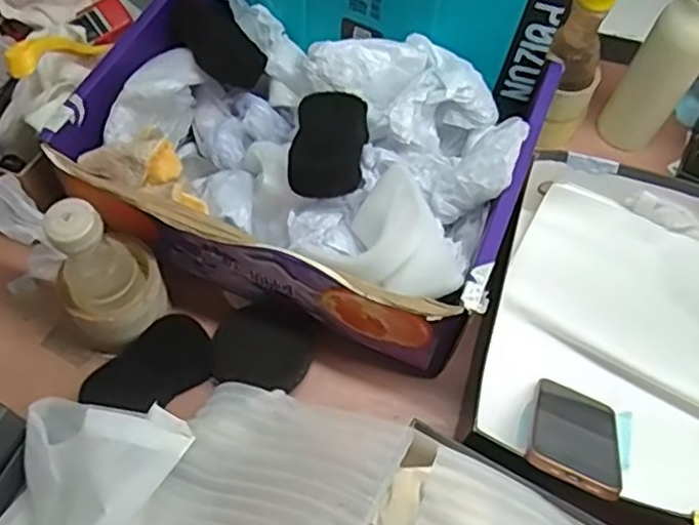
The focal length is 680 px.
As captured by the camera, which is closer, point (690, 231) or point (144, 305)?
point (144, 305)

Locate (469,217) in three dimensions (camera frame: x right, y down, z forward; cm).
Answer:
(11.0, -4.1, 62.6)

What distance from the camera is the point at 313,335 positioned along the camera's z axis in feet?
2.137

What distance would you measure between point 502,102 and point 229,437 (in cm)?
42.6

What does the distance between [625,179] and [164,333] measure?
48.0cm

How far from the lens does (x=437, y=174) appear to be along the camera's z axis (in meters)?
0.618

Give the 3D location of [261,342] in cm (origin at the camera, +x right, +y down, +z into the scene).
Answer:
(-8.4, 7.7, 65.3)

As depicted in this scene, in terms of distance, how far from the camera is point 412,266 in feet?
1.890

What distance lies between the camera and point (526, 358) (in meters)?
0.675

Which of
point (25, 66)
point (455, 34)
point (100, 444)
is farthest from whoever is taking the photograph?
point (455, 34)

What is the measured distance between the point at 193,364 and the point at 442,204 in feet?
0.896

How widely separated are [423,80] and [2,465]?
0.493m

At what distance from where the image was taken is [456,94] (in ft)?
2.056

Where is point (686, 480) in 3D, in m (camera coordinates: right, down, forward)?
(0.294, 0.190, 0.595)

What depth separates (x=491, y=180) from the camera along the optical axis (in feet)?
1.907

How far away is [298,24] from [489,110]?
237mm

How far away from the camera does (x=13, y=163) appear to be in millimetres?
657

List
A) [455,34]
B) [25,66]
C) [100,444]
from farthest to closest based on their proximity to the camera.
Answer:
[455,34] → [25,66] → [100,444]

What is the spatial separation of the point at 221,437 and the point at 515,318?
0.320 meters

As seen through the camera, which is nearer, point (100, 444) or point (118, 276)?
point (100, 444)

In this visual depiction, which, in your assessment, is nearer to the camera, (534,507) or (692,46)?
(534,507)

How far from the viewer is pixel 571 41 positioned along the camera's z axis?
701mm

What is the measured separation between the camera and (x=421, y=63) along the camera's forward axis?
2.128 ft
